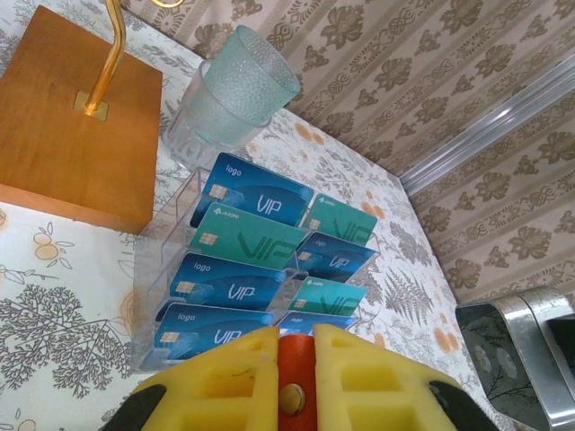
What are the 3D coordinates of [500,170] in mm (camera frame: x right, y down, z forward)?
(444, -97, 733)

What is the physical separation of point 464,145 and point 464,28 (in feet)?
0.902

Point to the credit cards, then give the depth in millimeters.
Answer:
(256, 247), 259 millimeters

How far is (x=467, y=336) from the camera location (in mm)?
145

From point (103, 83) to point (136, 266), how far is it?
15.1 cm

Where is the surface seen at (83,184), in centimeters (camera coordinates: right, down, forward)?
(-15.2, -2.3, 25.4)

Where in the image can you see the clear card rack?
(148, 269)

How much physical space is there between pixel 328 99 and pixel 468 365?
51.3cm

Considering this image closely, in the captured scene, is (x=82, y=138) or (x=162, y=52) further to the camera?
(x=162, y=52)

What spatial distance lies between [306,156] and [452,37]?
320 millimetres

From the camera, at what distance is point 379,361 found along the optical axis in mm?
71

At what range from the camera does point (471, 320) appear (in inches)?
5.48

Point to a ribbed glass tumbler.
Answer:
[235, 99]

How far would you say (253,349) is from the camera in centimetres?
7.9

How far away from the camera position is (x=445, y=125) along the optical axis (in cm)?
75.3

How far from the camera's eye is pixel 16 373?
7.37 inches

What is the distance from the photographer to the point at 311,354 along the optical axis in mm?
79

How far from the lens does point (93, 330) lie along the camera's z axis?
0.224 metres

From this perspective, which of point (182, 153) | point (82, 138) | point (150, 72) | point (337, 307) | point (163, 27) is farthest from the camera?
point (163, 27)

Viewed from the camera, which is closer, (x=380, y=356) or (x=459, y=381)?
(x=380, y=356)
